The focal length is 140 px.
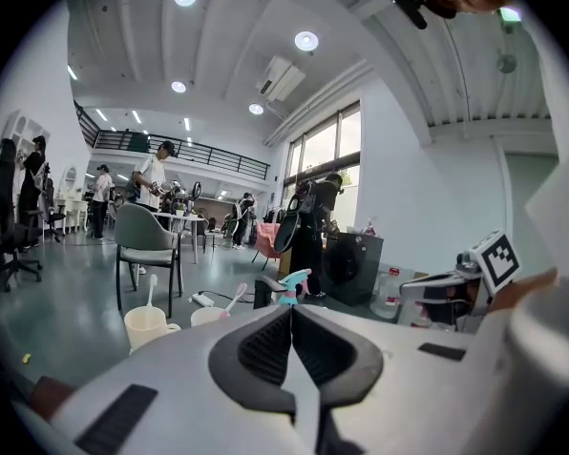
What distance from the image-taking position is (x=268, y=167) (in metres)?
6.428

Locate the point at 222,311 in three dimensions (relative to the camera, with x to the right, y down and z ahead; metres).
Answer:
(-0.141, 0.190, 0.285)

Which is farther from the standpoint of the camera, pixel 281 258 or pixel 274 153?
pixel 274 153

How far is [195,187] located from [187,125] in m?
5.433

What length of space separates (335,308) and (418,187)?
80.94 inches

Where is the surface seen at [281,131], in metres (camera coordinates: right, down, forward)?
(-0.152, -3.869, 5.199)

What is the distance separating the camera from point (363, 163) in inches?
97.54

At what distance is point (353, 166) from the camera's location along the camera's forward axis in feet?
10.007

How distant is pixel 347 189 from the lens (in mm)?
3172

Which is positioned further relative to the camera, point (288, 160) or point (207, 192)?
point (207, 192)

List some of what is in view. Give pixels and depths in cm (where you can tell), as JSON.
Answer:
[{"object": "pink toothbrush", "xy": [237, 298]}, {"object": "white toothbrush", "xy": [149, 289]}, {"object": "cream cup", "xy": [145, 326]}, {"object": "pink cup", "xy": [210, 316], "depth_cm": 26.0}]

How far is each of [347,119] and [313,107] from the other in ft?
4.104

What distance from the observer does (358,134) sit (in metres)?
2.953

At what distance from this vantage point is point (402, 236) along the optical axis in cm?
177.6

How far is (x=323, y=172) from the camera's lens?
3815 mm

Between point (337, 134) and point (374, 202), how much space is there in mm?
2482

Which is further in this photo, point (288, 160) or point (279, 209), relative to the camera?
point (288, 160)

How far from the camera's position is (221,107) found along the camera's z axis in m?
4.834
